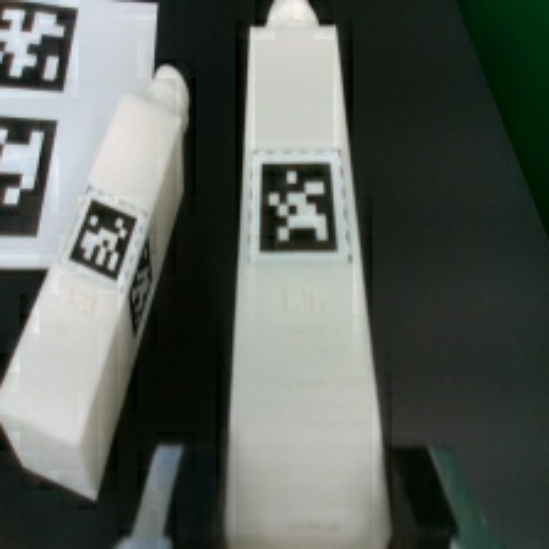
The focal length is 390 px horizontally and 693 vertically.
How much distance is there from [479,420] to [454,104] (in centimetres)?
14.9

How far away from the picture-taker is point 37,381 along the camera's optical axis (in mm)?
134

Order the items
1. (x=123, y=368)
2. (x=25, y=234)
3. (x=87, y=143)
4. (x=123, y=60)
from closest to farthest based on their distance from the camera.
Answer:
(x=123, y=368) < (x=25, y=234) < (x=87, y=143) < (x=123, y=60)

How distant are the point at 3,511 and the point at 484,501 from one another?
0.20 m

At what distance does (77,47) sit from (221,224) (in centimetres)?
11.7

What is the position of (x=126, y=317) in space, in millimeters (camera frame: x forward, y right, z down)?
(157, -62, 11)

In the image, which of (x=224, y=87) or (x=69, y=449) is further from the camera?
(x=224, y=87)

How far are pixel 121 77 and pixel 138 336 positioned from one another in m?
0.11

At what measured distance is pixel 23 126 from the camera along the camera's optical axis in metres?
0.21

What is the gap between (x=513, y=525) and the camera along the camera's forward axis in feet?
0.58

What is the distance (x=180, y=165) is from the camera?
19.9 cm

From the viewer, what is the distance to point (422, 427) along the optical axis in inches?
7.41

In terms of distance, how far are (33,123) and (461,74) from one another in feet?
0.97

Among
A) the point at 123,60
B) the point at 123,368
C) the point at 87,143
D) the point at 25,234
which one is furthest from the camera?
the point at 123,60

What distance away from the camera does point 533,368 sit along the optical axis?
0.21m

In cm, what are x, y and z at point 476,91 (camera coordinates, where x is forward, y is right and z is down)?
(29.8, 15.2, -7.7)

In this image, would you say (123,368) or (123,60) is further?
(123,60)

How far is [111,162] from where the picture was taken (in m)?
0.17

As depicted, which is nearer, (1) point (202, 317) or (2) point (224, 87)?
(1) point (202, 317)

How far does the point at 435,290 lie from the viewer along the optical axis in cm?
22.1

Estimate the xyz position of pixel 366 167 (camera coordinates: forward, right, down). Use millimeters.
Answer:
(248, 56, -37)

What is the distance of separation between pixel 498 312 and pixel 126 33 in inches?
9.78

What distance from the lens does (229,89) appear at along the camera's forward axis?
0.828 feet
